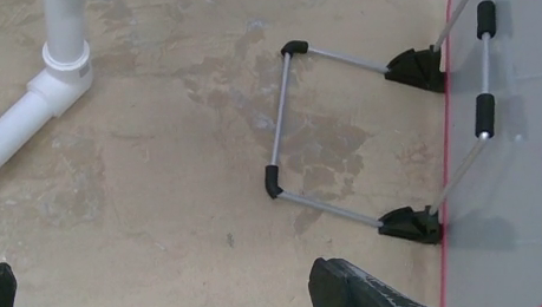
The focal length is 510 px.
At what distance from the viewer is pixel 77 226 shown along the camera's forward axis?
350 millimetres

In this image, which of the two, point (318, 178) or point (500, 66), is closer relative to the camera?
point (500, 66)

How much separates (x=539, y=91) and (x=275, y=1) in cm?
26.6

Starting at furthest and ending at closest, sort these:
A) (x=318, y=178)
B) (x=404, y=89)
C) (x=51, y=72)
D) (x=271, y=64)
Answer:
(x=404, y=89), (x=271, y=64), (x=318, y=178), (x=51, y=72)

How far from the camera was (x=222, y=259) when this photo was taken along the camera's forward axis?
372 mm

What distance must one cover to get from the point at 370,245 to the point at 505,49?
16.8 centimetres

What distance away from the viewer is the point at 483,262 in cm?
33.8

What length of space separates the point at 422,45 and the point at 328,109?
0.13 meters

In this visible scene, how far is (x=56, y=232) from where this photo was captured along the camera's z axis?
34.4cm

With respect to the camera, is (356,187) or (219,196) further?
(356,187)

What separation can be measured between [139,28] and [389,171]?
0.25 m

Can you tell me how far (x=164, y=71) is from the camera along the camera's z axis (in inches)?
16.81

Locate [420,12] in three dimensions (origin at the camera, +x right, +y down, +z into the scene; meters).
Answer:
(0.147, -0.140, 0.541)

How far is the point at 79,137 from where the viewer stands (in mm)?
380

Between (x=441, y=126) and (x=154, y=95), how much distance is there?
0.26 m

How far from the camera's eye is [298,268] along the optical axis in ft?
1.27

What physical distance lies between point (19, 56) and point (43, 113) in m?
0.07

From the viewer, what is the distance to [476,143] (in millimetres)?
353

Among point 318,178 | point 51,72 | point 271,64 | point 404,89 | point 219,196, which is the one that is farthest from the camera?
point 404,89

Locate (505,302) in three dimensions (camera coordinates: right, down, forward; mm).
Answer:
(130, 84, 299)

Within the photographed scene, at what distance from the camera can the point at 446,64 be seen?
1.661ft

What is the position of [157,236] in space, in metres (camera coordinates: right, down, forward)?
(-0.084, 0.061, 0.365)

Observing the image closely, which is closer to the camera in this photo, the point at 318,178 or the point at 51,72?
the point at 51,72
